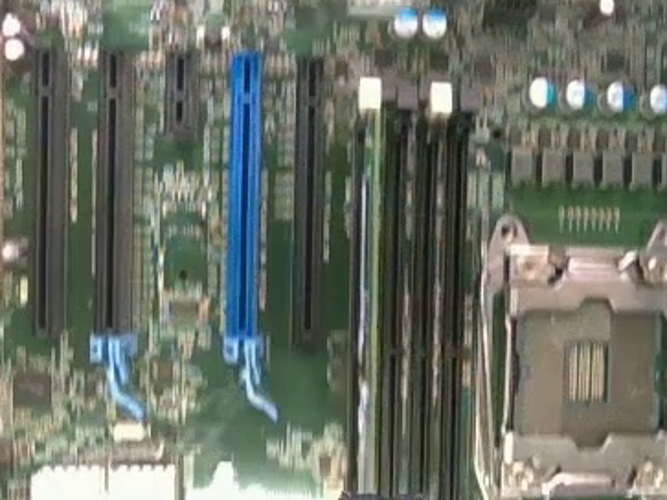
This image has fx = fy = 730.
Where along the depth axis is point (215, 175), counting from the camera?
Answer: Approximately 23.7 cm.
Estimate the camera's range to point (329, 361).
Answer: Approximately 23.7 cm.
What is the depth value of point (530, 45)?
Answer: Approximately 24.5 cm.
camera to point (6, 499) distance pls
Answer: Approximately 23.0 cm.
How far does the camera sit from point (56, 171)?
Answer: Approximately 23.0 cm.
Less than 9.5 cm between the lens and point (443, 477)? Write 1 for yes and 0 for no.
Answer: 0
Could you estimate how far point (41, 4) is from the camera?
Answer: Approximately 23.6 cm.
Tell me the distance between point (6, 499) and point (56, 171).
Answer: Approximately 10.6 cm.
